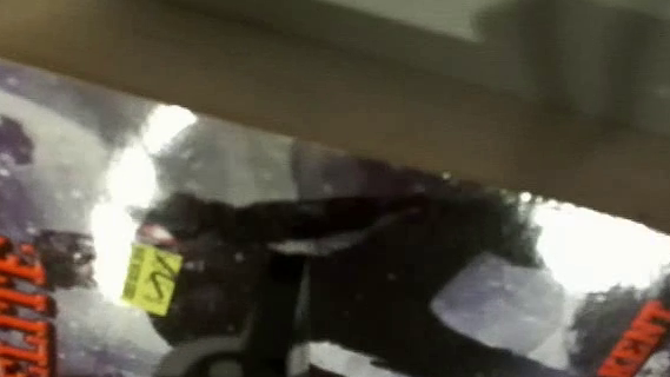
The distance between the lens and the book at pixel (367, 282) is 16 cm.
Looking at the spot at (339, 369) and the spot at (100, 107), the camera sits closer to the spot at (100, 107).
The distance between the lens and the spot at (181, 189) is 15 cm.
